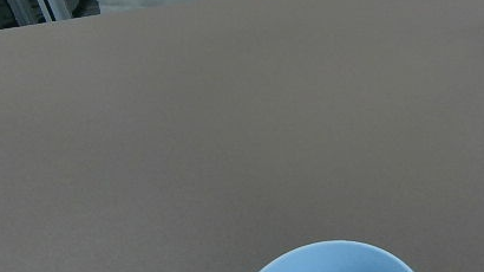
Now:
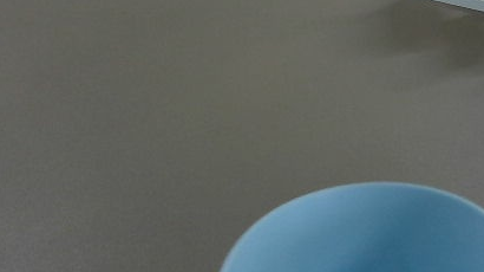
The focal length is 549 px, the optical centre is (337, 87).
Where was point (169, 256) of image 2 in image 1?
hidden
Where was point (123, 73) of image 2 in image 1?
[260, 88]
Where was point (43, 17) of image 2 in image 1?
[173, 41]
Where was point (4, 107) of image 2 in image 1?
[144, 123]
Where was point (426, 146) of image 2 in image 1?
out of view
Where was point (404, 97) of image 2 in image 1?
out of view
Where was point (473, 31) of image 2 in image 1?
out of view
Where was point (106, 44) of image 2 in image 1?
[239, 62]
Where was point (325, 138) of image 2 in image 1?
out of view
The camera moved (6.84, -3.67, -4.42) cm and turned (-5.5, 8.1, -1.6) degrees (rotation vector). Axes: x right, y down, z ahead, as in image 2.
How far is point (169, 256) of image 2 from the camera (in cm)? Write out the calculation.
Match in image 1: hidden, so can't triangulate
Estimated depth ~ 37.2 cm
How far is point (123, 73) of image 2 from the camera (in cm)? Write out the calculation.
Match in image 1: (260, 88)
Lens distortion: small
Corrected for the turn = (260, 88) rotated by (5.5, -8.1, 1.6) degrees = (179, 31)
Parallax in x = 179 - 123 = 56 px
Pixels from centre = 179 - 337 = -158 px
Depth = (focal length * move right - pixels from centre * move ahead) / parallax = (549 * 6.84 - (-158) * (-4.42)) / 56 = (3755.16 - 698.36) / 56 = 3056.8 / 56 = 54.6 cm
